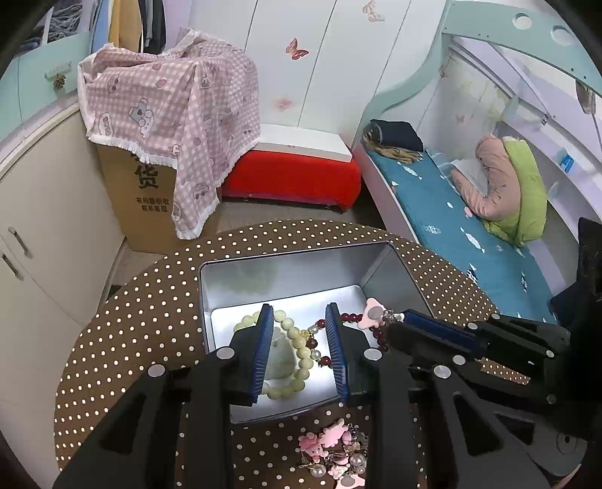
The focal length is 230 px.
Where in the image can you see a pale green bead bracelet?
(297, 346)

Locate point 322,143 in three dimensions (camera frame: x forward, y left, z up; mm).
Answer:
(1193, -113, 603)

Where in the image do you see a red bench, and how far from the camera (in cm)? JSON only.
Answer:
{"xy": [290, 177], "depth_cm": 119.0}

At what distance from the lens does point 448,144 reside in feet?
4.539

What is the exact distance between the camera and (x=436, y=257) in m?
0.284

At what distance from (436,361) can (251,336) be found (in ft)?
0.299

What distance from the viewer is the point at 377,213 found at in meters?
1.527

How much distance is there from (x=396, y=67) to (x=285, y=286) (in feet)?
4.940

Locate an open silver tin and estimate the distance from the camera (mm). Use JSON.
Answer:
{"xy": [286, 278], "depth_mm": 173}

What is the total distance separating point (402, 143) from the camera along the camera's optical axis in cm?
114.5

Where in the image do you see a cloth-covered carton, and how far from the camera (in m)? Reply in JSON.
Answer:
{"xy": [151, 181], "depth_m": 0.688}

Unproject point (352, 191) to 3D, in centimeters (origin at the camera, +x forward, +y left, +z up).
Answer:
(130.4, -29.6, 35.4)

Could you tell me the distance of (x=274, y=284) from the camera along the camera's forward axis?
0.173 metres

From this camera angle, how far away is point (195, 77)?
435mm

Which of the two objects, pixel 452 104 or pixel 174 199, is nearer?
pixel 174 199

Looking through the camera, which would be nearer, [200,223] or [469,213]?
[200,223]

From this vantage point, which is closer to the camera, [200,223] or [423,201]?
[200,223]

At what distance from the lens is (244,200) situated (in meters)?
1.333

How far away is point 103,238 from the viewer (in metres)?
0.709

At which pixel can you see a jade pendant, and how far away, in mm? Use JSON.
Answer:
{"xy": [280, 356], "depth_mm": 161}

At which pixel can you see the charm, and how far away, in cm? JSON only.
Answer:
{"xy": [373, 312], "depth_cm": 14.3}

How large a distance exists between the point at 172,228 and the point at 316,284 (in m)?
0.876

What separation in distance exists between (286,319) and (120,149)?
2.711ft
